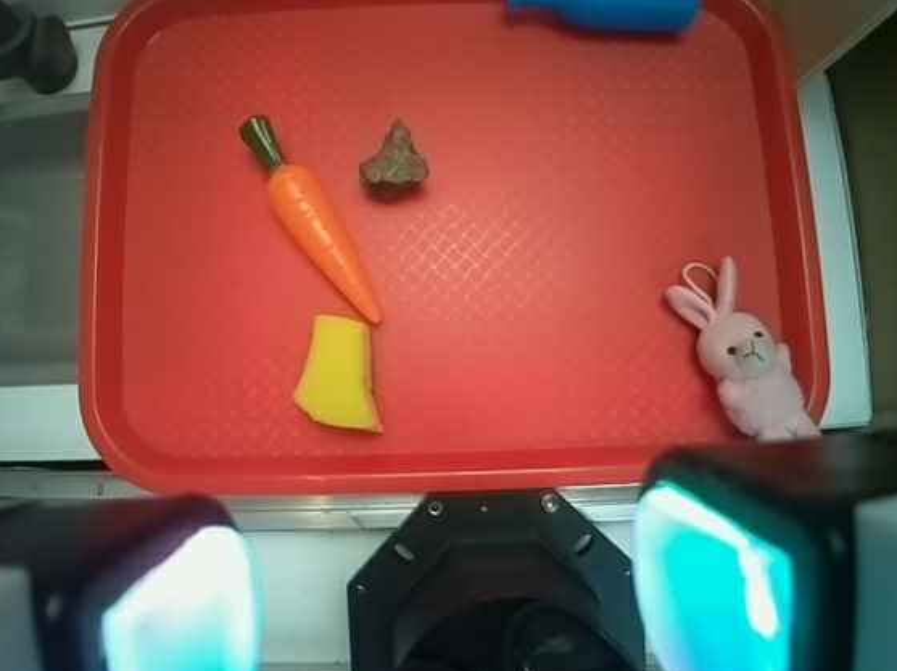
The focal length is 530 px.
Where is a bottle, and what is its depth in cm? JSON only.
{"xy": [612, 0], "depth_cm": 29.3}
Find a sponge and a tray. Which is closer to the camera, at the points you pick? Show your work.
Sponge: pixel (340, 372), depth ~ 26.2 cm
Tray: pixel (606, 432), depth ~ 29.2 cm
Comparison: 26.2 < 29.2
Closer to the camera: sponge
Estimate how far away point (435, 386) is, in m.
0.29
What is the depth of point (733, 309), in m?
0.28
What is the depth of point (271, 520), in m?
0.28
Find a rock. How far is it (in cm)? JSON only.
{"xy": [395, 161], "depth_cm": 27.2}
